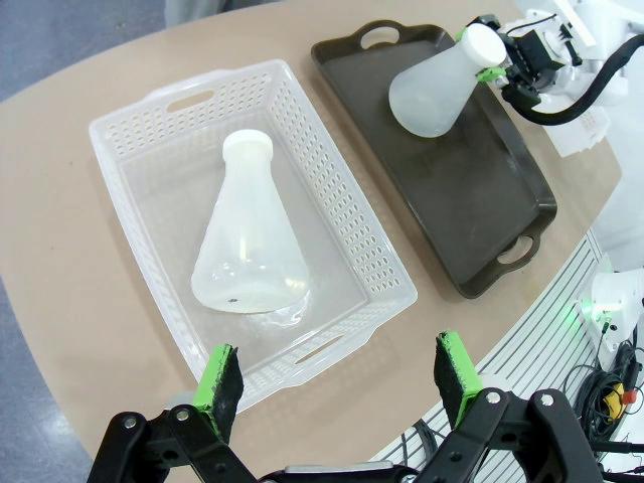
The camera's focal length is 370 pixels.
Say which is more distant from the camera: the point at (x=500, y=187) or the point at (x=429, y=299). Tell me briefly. The point at (x=500, y=187), I'd say.
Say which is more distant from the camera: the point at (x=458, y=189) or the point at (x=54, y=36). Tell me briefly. The point at (x=54, y=36), I'd say.
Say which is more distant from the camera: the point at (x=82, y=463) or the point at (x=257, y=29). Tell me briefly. The point at (x=82, y=463), I'd say.
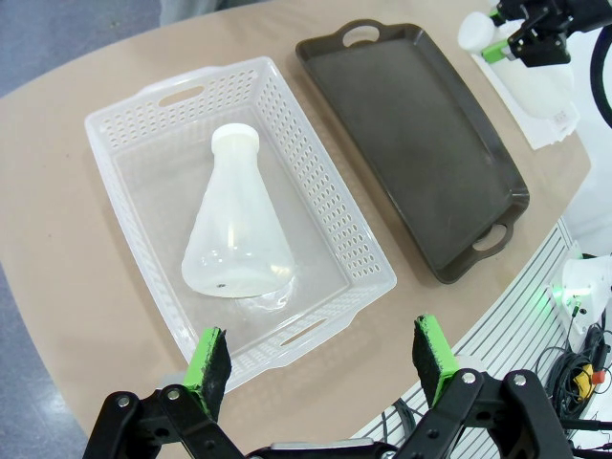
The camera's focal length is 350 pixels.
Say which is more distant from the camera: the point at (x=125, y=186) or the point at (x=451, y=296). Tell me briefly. The point at (x=451, y=296), I'd say.
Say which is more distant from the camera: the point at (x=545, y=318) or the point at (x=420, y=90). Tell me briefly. The point at (x=545, y=318), I'd say.
